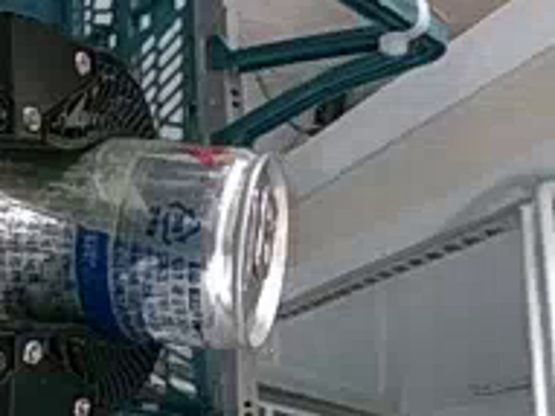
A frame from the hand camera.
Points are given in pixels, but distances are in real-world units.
The spot at (347, 193) from the spot at (117, 120), distance? Roughly is fine.
0.17 meters.

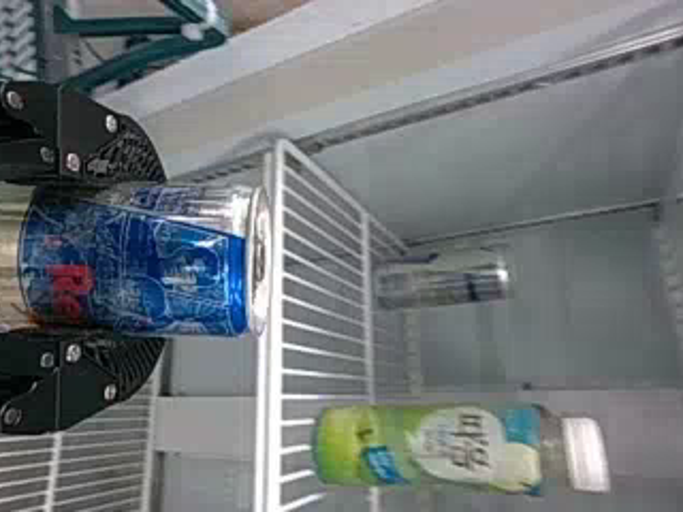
The spot at (376, 173) from the spot at (144, 263), distance? Roughly is fine.
0.31 meters.

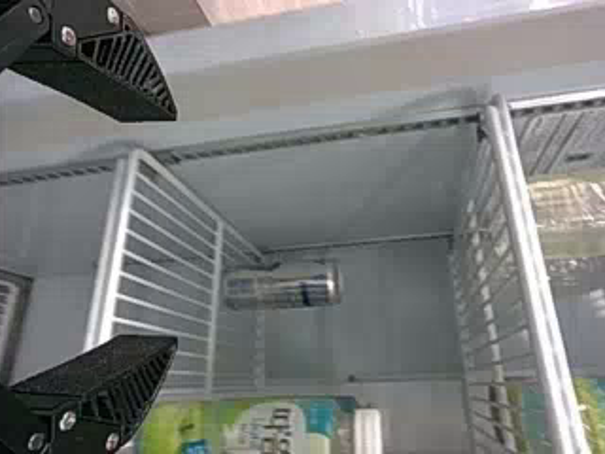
The spot at (42, 97) from the spot at (337, 409), distance? Roughly is fine.
0.31 meters.

